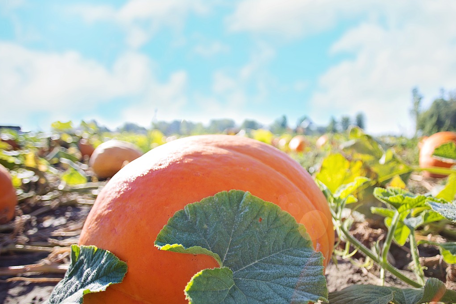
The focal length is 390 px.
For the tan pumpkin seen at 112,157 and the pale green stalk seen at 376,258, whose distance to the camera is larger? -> The tan pumpkin.
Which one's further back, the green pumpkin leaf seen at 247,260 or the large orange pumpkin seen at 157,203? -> The large orange pumpkin.
